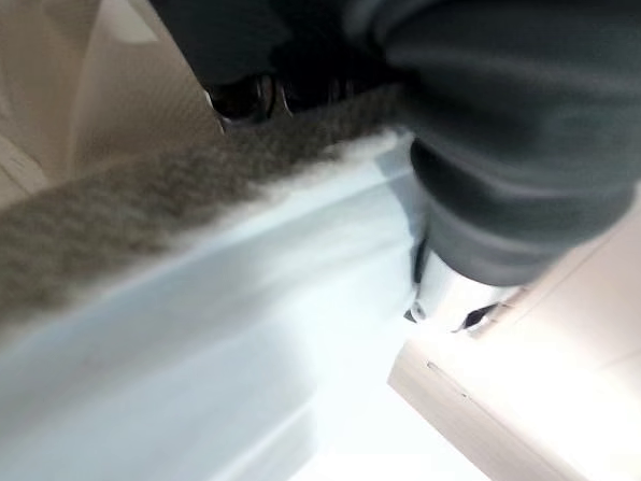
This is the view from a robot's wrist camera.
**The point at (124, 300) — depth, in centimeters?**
The depth is 7.5 centimeters.

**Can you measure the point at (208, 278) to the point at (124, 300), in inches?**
About 0.7 inches.

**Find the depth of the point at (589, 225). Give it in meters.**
I'd say 0.080 meters.

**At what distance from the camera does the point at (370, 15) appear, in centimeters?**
Roughly 7.1 centimeters.

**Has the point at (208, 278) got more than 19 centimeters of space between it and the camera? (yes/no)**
No.

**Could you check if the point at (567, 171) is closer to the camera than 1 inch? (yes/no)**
No.

